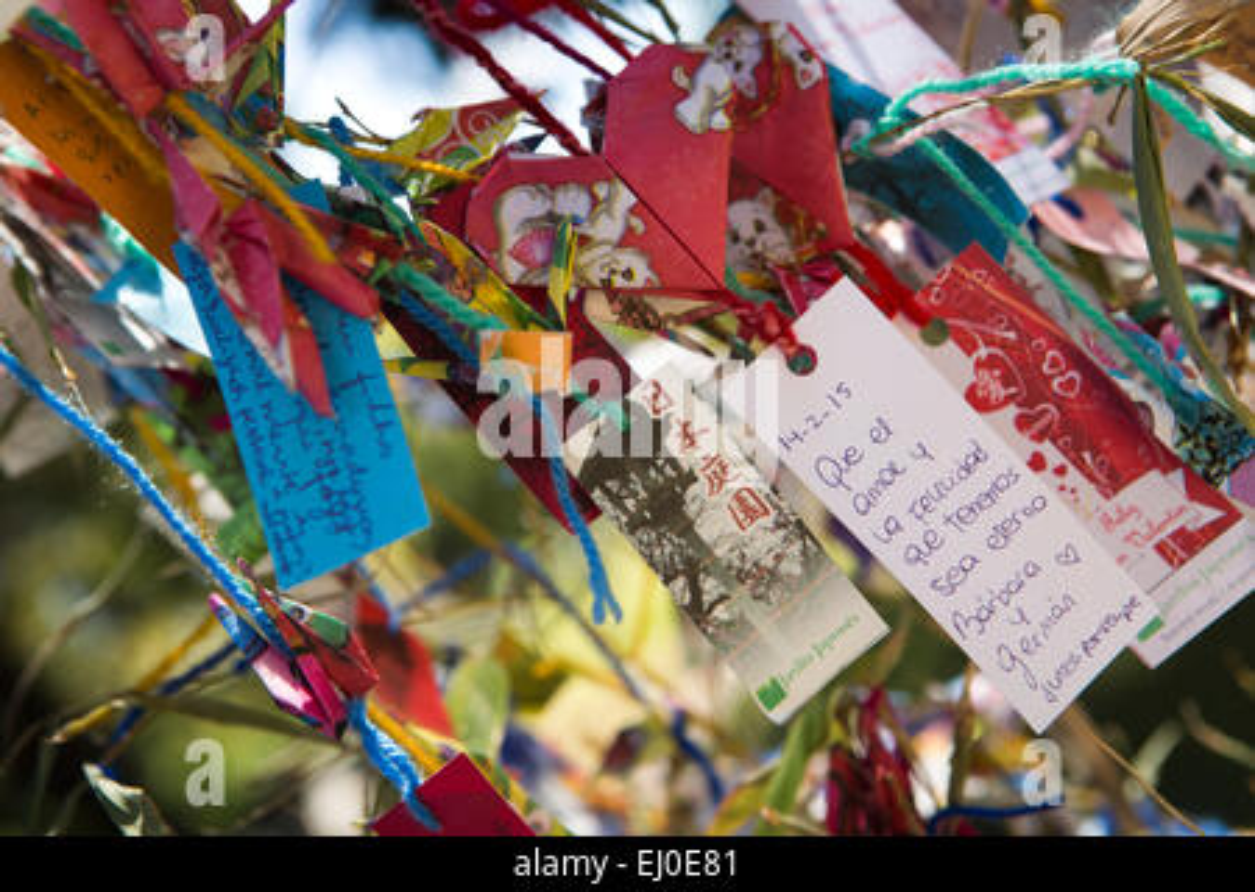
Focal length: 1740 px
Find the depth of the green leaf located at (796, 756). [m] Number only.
0.507
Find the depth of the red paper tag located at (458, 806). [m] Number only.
0.386
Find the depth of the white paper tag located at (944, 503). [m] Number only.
0.406
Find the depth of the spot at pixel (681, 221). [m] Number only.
0.391
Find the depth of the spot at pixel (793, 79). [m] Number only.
0.406
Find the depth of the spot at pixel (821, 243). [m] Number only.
0.420
